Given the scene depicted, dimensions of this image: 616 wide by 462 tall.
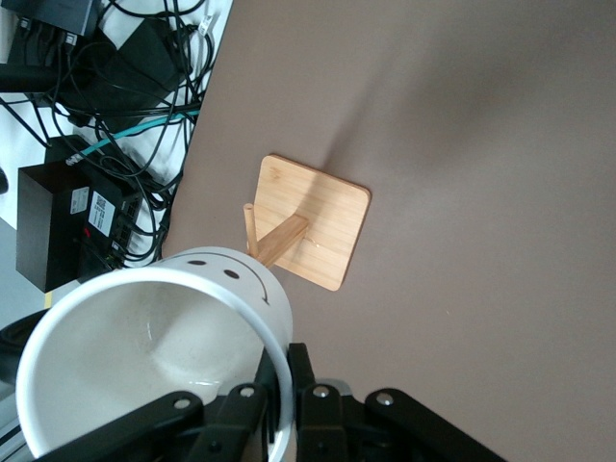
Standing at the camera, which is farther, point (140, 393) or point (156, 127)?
point (156, 127)

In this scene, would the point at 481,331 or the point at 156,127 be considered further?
the point at 156,127

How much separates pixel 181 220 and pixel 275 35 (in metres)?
0.334

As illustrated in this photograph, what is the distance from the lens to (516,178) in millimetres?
410

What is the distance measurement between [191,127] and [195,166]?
0.058 metres

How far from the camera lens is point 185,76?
1.748ft

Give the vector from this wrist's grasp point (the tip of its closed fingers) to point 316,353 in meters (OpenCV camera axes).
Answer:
(0.019, 0.132, 0.445)

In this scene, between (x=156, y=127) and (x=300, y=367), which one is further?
(x=156, y=127)

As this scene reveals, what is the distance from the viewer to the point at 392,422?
0.336 ft

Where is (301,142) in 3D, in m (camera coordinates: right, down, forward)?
(-0.013, -0.123, 0.500)

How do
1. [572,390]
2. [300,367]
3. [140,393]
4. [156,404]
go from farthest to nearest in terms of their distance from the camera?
1. [572,390]
2. [140,393]
3. [300,367]
4. [156,404]

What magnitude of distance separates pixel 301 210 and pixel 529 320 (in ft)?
1.054

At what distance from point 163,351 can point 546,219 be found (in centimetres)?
40.9

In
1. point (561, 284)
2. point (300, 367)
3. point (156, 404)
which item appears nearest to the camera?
point (156, 404)

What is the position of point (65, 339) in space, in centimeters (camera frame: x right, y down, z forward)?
(-9.9, 4.2, 14.9)

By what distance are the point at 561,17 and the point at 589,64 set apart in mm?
51

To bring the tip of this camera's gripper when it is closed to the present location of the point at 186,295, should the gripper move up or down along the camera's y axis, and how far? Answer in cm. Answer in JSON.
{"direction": "up", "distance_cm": 2.9}

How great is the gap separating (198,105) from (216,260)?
0.448 m

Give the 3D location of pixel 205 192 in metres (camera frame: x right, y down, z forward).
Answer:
(-0.168, -0.068, 0.594)

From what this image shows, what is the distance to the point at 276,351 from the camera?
13.5 cm

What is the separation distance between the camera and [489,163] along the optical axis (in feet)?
1.363

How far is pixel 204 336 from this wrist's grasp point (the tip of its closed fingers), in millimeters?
65

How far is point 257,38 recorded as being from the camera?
0.477m

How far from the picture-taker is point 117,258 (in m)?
0.689

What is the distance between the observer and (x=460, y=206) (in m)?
0.444

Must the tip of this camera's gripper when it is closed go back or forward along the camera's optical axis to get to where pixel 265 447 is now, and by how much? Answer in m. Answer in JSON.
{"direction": "back", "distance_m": 0.047}

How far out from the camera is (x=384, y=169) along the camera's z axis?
46.6cm
